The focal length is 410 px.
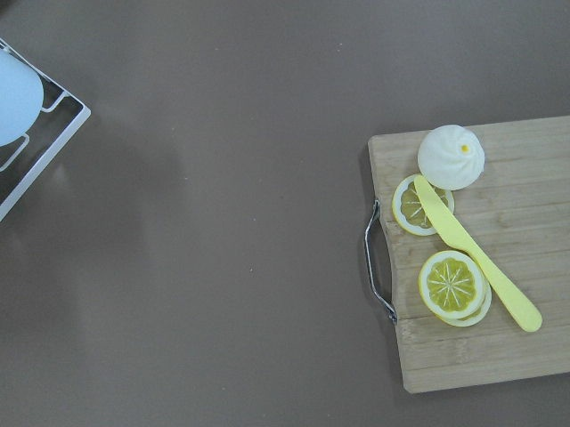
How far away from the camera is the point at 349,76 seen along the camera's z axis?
0.43 meters

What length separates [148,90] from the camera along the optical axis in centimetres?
42.3

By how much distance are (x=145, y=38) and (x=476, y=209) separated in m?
0.38

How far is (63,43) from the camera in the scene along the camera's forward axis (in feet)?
1.41

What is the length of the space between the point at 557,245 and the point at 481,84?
0.18 meters

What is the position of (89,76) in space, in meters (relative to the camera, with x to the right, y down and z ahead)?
(-0.201, -0.143, 0.424)

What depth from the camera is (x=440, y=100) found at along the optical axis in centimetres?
42.8

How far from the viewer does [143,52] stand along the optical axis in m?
0.43

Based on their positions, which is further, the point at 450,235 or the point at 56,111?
the point at 56,111

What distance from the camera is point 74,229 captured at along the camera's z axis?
15.74 inches

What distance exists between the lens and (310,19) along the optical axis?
0.44 m

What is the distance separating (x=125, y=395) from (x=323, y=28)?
0.41m

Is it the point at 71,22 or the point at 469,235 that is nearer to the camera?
the point at 469,235

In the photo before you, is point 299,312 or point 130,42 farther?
point 130,42

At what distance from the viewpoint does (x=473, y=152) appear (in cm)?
36.4

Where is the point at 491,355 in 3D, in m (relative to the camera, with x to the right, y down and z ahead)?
(0.187, 0.127, 0.377)

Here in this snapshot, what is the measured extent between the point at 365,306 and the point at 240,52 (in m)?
0.29

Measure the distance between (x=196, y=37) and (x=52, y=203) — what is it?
0.22 meters

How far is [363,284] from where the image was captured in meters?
0.40

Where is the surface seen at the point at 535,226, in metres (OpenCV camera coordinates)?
(0.239, 0.010, 0.395)

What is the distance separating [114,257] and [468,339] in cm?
33.9
